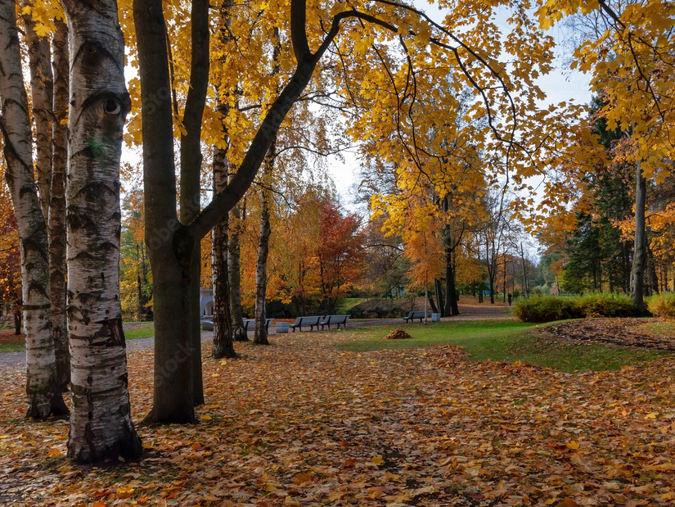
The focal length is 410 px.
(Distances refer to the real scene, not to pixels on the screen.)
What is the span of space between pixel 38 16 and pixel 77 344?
389 cm

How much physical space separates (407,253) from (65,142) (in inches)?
631

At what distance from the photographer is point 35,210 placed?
5.10 meters

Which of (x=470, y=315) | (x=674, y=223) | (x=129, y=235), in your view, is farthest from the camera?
(x=129, y=235)

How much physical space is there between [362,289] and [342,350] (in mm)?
18738

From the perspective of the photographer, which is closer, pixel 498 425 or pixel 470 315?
pixel 498 425

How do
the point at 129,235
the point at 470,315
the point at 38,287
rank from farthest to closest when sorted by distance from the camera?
1. the point at 129,235
2. the point at 470,315
3. the point at 38,287

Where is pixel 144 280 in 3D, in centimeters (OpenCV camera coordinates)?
(-1689, 238, 3682)

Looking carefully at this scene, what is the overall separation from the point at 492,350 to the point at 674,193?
1923 cm

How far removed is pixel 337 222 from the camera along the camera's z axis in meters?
27.3

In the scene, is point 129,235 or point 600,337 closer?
point 600,337

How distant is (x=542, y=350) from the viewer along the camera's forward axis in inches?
360

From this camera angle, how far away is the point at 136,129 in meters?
4.66

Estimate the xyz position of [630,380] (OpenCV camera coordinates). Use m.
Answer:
(4.46, 1.93, 6.05)

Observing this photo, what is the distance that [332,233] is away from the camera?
88.1 feet

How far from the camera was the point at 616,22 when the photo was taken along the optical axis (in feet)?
13.5

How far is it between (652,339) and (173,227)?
9.45 m

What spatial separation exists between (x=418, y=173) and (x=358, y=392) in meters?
3.61

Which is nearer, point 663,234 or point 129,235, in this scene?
point 663,234

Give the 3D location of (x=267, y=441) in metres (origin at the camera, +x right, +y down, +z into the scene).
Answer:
(-0.67, 1.84, 4.04)

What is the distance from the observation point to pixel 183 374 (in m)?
4.33

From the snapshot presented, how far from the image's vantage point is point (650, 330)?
9366 mm

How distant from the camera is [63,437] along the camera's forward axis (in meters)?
4.18
